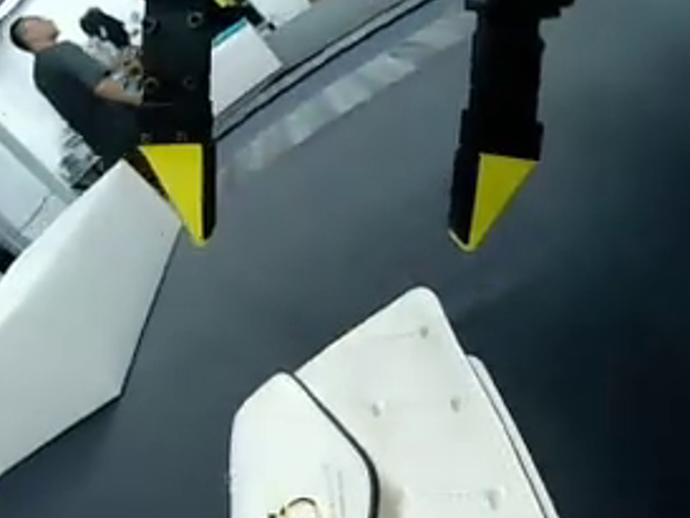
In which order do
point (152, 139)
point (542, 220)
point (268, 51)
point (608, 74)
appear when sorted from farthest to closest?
point (268, 51) > point (608, 74) > point (542, 220) > point (152, 139)

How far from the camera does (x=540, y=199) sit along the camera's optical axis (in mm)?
366

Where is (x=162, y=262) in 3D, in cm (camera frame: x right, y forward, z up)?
(-25.4, 72.3, 0.1)

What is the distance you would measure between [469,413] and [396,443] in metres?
0.032

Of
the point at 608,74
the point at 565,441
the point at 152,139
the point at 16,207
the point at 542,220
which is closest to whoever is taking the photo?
the point at 152,139

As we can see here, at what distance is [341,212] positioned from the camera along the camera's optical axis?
52.4cm

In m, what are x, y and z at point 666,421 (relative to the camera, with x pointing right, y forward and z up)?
(0.145, 0.199, -0.061)

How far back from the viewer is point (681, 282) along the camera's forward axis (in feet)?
0.809

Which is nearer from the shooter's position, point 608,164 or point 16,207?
point 608,164

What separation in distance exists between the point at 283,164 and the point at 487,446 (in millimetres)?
622

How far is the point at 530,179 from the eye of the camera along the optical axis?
389mm

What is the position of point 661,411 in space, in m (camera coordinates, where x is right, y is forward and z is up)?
(0.145, 0.204, -0.058)

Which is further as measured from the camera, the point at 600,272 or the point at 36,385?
the point at 36,385

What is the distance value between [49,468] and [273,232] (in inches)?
14.63

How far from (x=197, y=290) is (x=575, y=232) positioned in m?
0.419

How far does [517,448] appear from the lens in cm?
17.2

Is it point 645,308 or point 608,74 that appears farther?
point 608,74

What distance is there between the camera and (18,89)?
4588mm

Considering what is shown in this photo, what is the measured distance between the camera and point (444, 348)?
226 mm

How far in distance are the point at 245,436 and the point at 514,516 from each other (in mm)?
155

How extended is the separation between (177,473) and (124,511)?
0.206 feet

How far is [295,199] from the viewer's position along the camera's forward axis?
0.619m

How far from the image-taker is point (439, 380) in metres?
0.214
